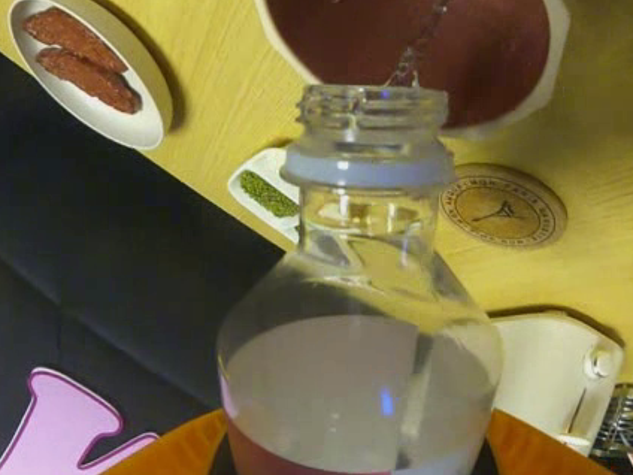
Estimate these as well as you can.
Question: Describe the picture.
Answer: A clear, uncapped bottle is held above a yellowish wooden surface with a reddish-brown bowl, white dishes of food and a round coaster, beside a dark area with a pink shape on it.

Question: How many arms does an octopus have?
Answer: Eight arms.

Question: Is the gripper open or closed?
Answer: The gripper is closed around the bottle.

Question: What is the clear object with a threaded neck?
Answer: It is a clear bottle without a cap.

Question: Estimate depth: the round coaster seen at (503, 208). Give it in inches. Reply in plain English.
Answer: In this image, the depth of the round coaster seen at (503, 208) is roughly 12.0 in.

